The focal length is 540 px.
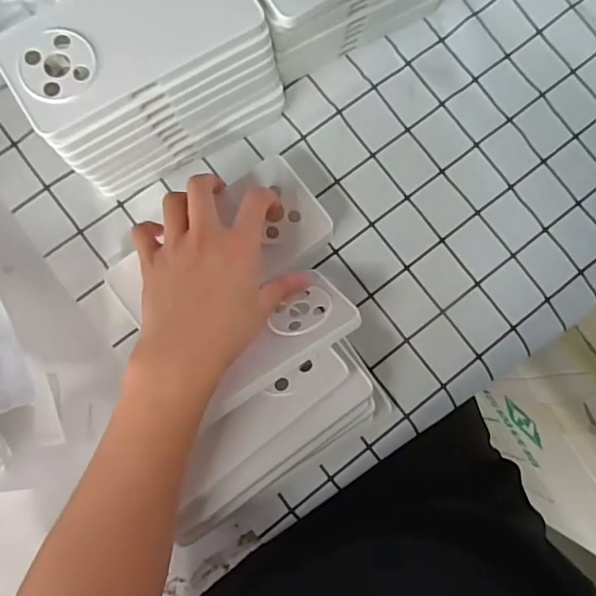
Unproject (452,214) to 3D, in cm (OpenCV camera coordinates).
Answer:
(13.3, -7.1, 44.9)

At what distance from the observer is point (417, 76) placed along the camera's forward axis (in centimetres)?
46.9

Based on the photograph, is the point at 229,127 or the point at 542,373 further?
the point at 542,373

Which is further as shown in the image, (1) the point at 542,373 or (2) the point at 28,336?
(1) the point at 542,373

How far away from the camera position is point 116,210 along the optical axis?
465 mm

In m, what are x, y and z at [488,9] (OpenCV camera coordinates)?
(0.173, -0.259, 0.476)

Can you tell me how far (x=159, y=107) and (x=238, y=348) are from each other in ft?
0.582

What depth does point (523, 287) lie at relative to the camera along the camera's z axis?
1.428 ft

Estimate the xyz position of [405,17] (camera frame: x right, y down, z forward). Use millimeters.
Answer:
(97, -248, 478)

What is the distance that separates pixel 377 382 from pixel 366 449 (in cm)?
5.4

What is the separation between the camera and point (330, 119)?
46.7cm

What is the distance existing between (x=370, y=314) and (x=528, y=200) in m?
0.171

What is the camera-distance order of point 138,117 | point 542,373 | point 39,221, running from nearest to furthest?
point 138,117 → point 39,221 → point 542,373

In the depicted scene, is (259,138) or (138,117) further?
(259,138)

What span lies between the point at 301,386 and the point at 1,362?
0.607ft

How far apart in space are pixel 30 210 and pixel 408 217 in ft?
1.024

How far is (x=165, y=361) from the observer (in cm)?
31.7

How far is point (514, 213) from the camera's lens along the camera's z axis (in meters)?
0.446

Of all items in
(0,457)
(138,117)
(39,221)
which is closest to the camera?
(0,457)

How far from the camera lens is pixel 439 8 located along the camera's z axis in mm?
476

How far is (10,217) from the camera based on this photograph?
0.472 meters

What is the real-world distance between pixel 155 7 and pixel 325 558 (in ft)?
1.377

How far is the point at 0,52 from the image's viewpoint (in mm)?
373
